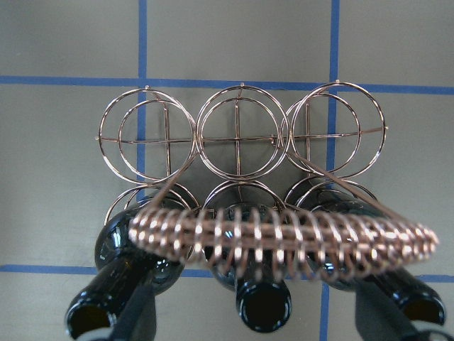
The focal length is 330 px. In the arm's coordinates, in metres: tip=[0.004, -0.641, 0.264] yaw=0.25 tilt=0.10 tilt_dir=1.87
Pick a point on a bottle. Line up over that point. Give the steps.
Bottle: pixel (125, 266)
Where the gripper would land: (253, 289)
Error right in the picture ≈ -0.073 m
Error up in the picture ≈ 0.004 m
Picture right, in the arm's axes = (cos(yaw), sin(yaw)) = (cos(0.25), sin(0.25)) = (0.969, 0.247)
Picture up, in the arm's axes = (-sin(yaw), cos(yaw)) = (-0.247, 0.969)
Move = error right * picture right + error up * picture up = -0.073 * (0.969, 0.247) + 0.004 * (-0.247, 0.969) = (-0.072, -0.014) m
New position = tip + move = (0.004, -0.641) + (-0.072, -0.014) = (-0.068, -0.655) m
Distance to move = sqrt((-0.072)^2 + (-0.014)^2) = 0.073 m
Lined up before moving (within 0.02 m)? 0.073 >= 0.02, so no
